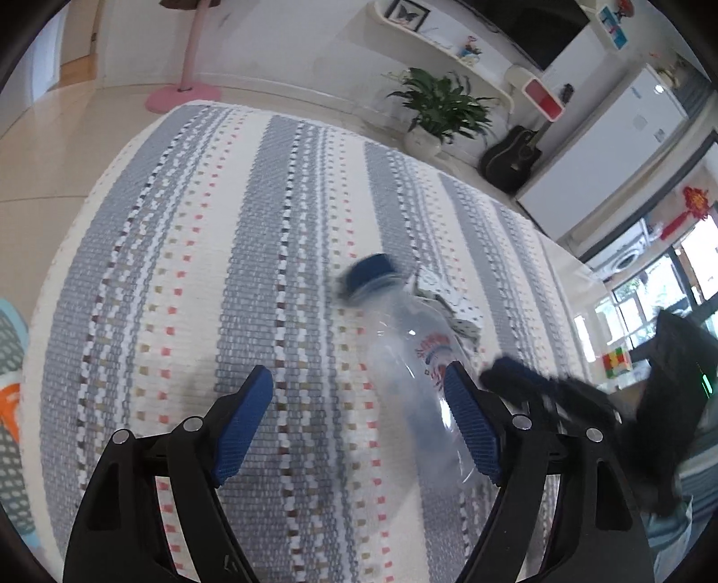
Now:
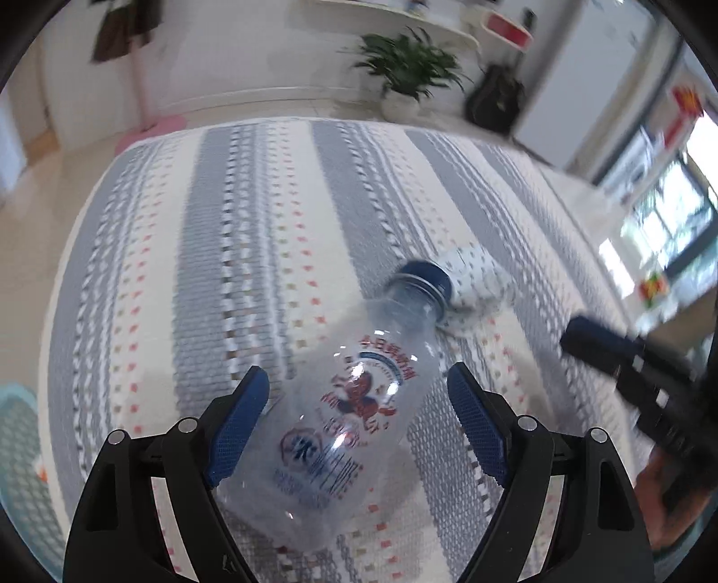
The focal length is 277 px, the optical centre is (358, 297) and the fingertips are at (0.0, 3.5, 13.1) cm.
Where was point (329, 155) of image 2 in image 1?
[377, 177]
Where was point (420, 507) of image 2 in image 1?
[416, 517]
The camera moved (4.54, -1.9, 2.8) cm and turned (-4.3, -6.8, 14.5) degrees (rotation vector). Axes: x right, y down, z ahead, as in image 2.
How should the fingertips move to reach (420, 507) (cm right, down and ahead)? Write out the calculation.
Same point in image 1: (416, 517)
Lens distortion: too large to triangulate
Estimated depth ≈ 11.3 cm
Right of the camera ≈ 3.3 cm
Down from the camera ≈ 11.2 cm
From the fingertips = (right, down, depth) - fingertips = (3.3, 11.2, 11.3) - (0.0, 3.5, 13.1) = (3.3, 7.7, -1.8) cm
Between the fingers? no
